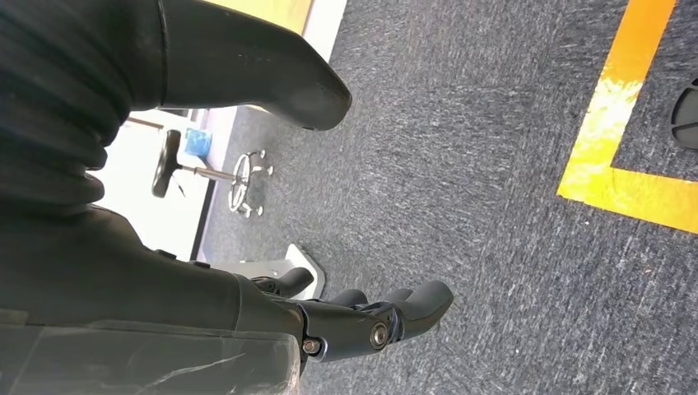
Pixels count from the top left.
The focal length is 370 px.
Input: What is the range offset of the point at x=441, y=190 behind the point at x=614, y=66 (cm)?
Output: 22.9 cm
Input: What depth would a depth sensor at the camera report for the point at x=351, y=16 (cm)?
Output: 134.7 cm
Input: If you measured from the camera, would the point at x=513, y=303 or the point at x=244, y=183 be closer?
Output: the point at x=513, y=303
